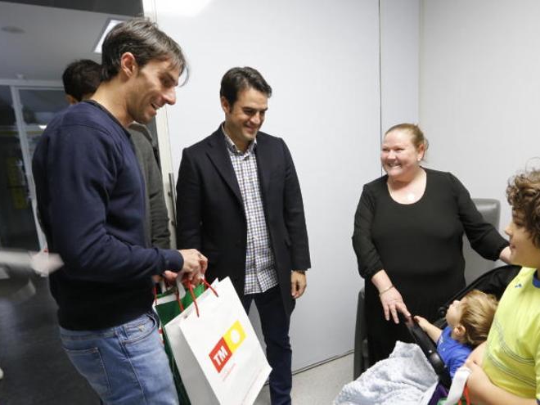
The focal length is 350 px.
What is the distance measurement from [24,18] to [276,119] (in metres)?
2.41

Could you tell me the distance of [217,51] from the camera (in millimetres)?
1755

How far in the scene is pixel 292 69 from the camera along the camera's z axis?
6.40ft

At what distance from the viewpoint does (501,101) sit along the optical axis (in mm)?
1954

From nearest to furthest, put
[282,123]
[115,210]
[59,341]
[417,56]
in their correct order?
[115,210] < [282,123] < [417,56] < [59,341]

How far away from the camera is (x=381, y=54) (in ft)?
7.28

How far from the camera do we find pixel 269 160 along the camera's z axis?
1.53 metres

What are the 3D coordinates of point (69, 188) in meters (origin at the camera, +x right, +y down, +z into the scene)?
(-0.40, -0.03, 0.74)

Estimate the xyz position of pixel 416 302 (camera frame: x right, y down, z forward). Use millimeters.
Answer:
(594, 404, 1373)

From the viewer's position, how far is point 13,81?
14.5ft

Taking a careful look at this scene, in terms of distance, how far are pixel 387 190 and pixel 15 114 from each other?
467cm

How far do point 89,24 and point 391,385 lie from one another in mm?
3293

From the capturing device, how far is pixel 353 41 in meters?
2.11

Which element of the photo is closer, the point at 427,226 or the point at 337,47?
the point at 427,226

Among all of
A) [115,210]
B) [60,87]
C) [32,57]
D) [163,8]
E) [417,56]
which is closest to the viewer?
[115,210]

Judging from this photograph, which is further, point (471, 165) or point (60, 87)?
point (60, 87)

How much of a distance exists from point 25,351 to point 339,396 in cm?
249

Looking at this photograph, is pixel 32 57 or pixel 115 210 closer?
pixel 115 210

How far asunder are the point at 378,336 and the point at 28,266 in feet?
4.25

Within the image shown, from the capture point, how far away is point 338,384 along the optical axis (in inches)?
78.1

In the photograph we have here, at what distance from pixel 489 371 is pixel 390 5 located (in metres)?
2.23

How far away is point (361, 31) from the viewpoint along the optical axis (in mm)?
2123

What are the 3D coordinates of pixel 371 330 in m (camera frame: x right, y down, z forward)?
(0.45, 0.57, 1.52)
